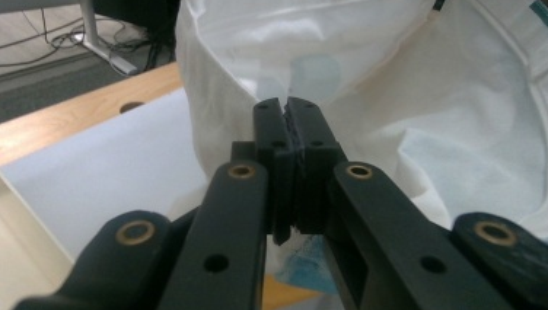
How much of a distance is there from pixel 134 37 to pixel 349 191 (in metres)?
2.228

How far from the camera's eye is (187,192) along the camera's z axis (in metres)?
0.377

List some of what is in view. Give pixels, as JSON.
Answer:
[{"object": "white cloth", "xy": [402, 89]}]

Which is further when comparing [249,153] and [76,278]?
[249,153]

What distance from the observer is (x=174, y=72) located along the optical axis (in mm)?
607

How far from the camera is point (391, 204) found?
7.0cm

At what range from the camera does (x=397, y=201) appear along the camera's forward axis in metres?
0.071

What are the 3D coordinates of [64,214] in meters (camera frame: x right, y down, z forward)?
(-0.219, 0.062, 0.319)

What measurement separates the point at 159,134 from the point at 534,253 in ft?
1.430

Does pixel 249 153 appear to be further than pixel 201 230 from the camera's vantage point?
Yes

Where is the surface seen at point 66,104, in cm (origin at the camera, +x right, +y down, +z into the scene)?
(-32.1, -7.9, 47.2)

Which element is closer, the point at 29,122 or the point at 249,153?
the point at 249,153

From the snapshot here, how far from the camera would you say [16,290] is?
0.257 metres

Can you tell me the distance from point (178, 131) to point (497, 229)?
431 millimetres

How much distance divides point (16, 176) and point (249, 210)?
39.2 cm

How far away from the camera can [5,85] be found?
1.369m

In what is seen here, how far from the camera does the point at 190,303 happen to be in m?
0.047

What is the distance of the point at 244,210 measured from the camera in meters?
0.067
